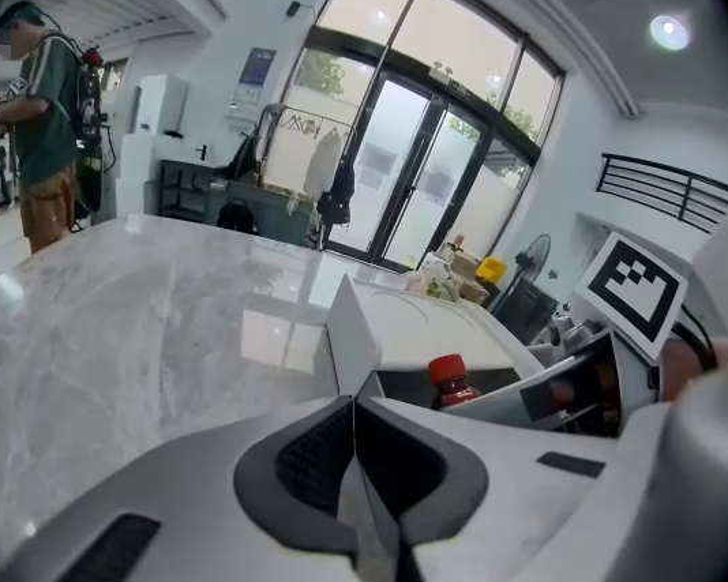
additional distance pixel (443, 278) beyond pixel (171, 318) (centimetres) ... 33.0
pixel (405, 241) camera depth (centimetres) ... 286.4
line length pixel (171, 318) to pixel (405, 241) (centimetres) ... 289.7
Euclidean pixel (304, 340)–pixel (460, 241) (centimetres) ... 280.4
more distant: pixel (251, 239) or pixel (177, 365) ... pixel (251, 239)
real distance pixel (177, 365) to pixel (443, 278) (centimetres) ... 53.1
